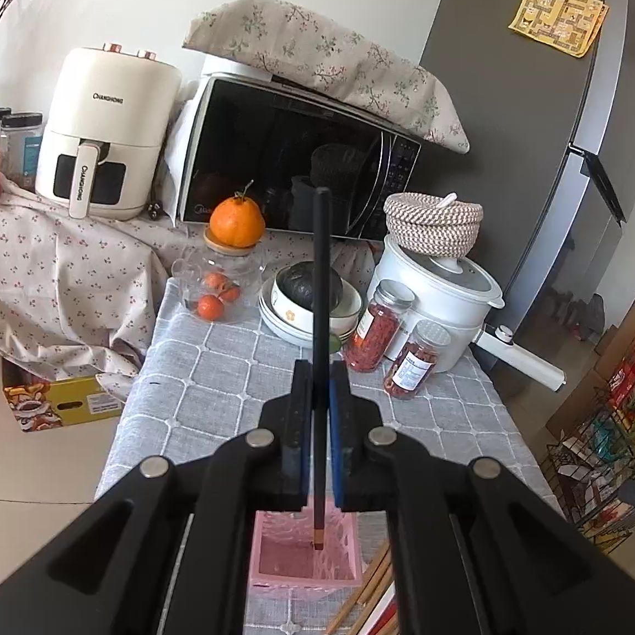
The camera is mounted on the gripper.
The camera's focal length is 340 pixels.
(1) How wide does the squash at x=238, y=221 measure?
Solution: 3.0 inches.
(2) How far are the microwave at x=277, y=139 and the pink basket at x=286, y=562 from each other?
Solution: 22.3 inches.
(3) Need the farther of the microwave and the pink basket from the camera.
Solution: The microwave.
